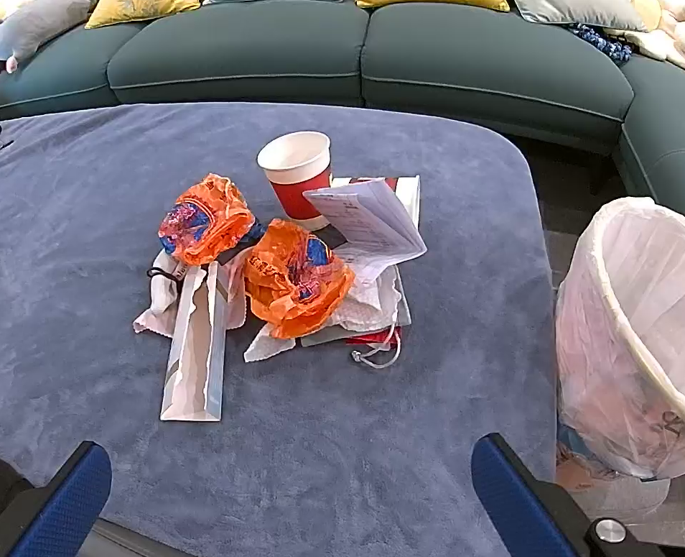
> Compare the depth of the spot at pixel (133, 227) and the spot at pixel (464, 548); which is closer to the camera? Answer in JSON.
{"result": "spot at pixel (464, 548)"}
> How much distance separates the camera from the spot at pixel (273, 259) in cm? Answer in JSON.
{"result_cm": 40.9}
> What is the depth value of the spot at pixel (129, 64) in cm? Answer in JSON.
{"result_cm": 103.0}
> How distant is the spot at pixel (133, 227) from the spot at pixel (129, 64) in cm? Answer in JSON.
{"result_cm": 84.5}
